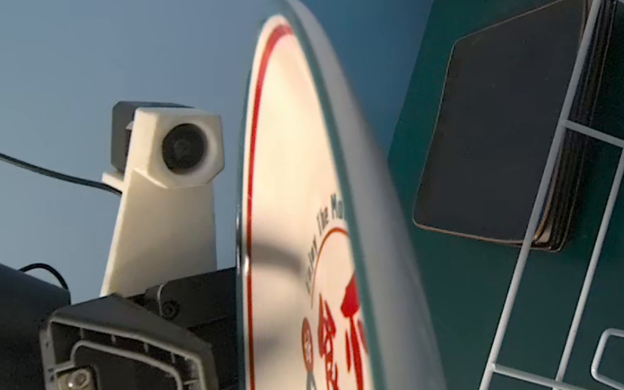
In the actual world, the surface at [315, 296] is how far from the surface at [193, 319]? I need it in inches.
4.0in.
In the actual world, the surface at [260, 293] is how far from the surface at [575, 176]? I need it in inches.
11.2in.
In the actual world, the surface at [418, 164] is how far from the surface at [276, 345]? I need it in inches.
20.0in.
